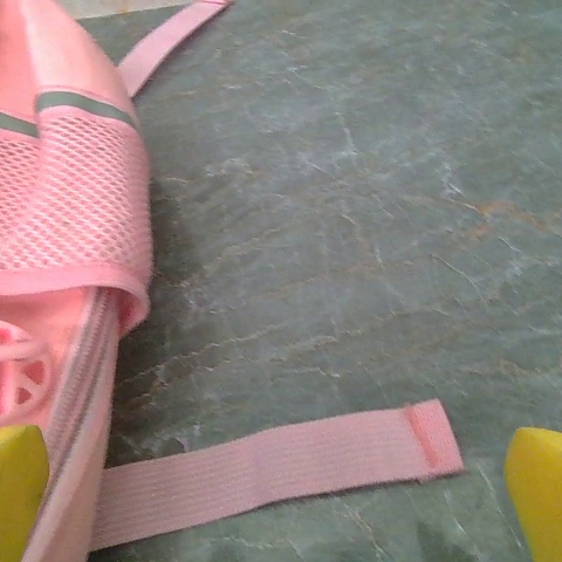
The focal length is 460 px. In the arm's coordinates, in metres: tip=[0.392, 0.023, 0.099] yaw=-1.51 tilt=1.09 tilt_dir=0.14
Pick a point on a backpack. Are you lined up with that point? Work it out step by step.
Backpack: at (26, 234)
Going straight down, the gripper lands at: (314, 515)
Offset right in the picture ≈ -0.088 m
Offset up in the picture ≈ 0.078 m
Picture right, in the arm's axes = (cos(yaw), sin(yaw)) = (cos(-1.51), sin(-1.51)) = (0.061, -0.998)
Picture up, in the arm's axes = (-sin(yaw), cos(yaw)) = (0.998, 0.061)
Move = offset right * picture right + offset up * picture up = -0.088 * (0.061, -0.998) + 0.078 * (0.998, 0.061) = (0.072, 0.093) m
Goal = tip + move = (0.392, 0.023) + (0.072, 0.093) = (0.464, 0.116) m
Distance to move = sqrt(0.072^2 + 0.093^2) = 0.118 m
Lined up (within 0.02 m)? 0.118 >= 0.02, so no
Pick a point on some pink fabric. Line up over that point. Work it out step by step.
Pink fabric: at (150, 498)
Going straight down, the gripper lands at: (314, 515)
Offset right in the picture ≈ -0.061 m
Offset up in the picture ≈ 0.007 m
Picture right, in the arm's axes = (cos(yaw), sin(yaw)) = (cos(-1.51), sin(-1.51)) = (0.061, -0.998)
Picture up, in the arm's axes = (-sin(yaw), cos(yaw)) = (0.998, 0.061)
Move = offset right * picture right + offset up * picture up = -0.061 * (0.061, -0.998) + 0.007 * (0.998, 0.061) = (0.003, 0.061) m
Goal = tip + move = (0.392, 0.023) + (0.003, 0.061) = (0.395, 0.084) m
Distance to move = sqrt(0.003^2 + 0.061^2) = 0.061 m
Lined up already (within 0.02 m)? 0.061 >= 0.02, so no
